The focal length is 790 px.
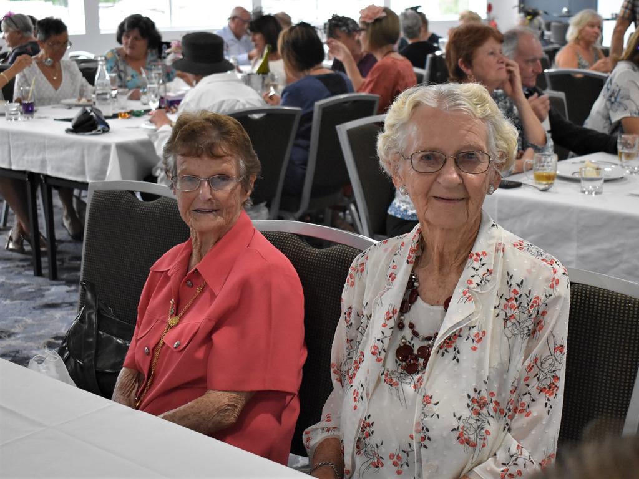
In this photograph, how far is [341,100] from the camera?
3.92 metres

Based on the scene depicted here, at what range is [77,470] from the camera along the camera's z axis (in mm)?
1145

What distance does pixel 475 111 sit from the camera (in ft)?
5.01

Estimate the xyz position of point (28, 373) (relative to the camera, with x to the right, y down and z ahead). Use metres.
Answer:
(-0.55, 0.25, 1.50)

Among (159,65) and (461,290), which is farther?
(159,65)

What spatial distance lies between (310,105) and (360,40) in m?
2.32

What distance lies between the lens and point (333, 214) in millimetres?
4973

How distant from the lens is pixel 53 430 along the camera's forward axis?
4.16 feet

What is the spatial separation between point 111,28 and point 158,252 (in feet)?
34.3

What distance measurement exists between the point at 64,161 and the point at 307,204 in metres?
1.25

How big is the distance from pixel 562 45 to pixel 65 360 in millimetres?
10802

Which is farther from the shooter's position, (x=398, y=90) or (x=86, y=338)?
(x=398, y=90)

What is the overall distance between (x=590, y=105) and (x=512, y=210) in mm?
2889

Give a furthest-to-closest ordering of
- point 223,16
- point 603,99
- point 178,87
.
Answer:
point 223,16 → point 178,87 → point 603,99

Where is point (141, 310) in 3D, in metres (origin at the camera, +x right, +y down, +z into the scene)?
(-0.42, 0.17, 1.88)

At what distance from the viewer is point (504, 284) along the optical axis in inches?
55.5

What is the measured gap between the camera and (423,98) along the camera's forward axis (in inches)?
61.0

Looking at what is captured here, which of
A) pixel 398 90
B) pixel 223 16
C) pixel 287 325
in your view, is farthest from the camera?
pixel 223 16

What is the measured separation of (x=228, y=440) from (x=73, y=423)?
0.44 meters

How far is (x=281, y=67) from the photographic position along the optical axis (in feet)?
19.9

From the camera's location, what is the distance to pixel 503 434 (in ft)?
4.54

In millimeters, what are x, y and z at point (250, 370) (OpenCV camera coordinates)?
(-141, 269, 1624)
